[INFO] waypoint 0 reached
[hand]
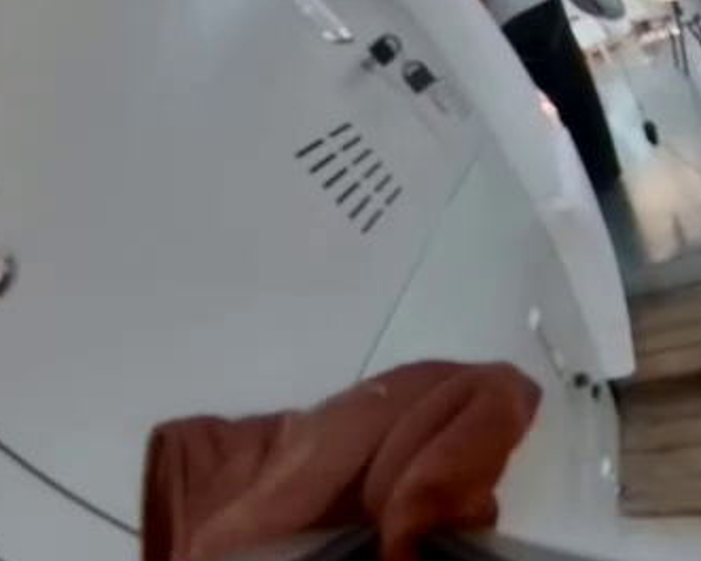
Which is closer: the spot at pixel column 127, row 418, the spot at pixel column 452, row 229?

the spot at pixel column 127, row 418

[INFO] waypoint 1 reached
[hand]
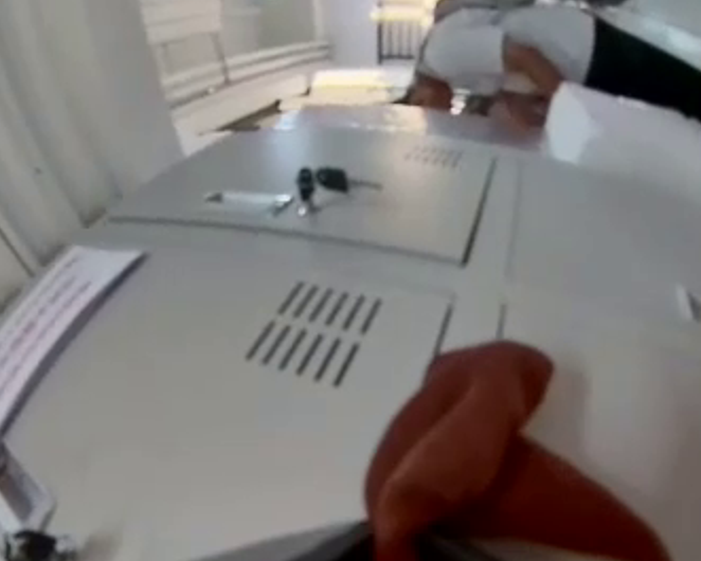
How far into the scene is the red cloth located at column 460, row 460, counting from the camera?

0.085 m

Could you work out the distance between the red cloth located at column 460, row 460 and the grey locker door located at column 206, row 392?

0.136 m

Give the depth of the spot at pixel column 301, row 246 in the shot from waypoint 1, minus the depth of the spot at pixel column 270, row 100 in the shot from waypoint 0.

0.073 m

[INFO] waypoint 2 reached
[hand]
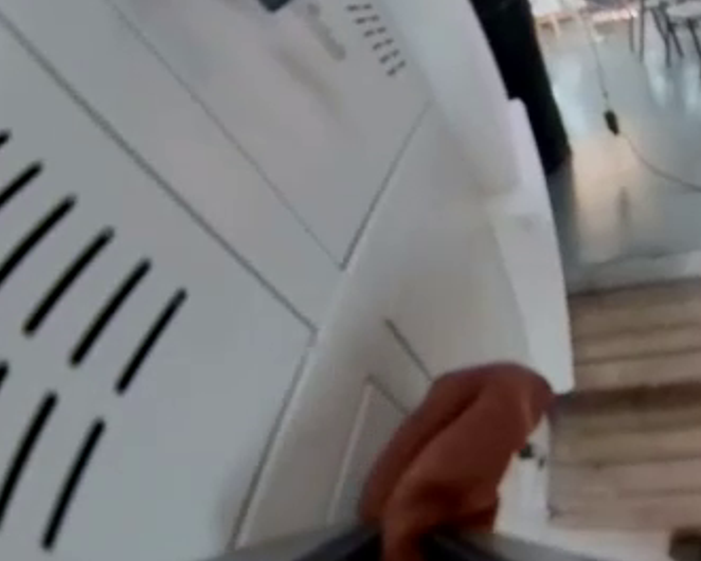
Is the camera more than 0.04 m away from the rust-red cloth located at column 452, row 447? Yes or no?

yes

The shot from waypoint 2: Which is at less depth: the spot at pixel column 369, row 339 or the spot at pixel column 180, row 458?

the spot at pixel column 180, row 458

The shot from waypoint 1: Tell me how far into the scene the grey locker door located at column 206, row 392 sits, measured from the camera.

0.160 m

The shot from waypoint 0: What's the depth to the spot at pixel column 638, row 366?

0.661 m

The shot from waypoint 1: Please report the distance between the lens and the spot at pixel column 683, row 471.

0.086 m

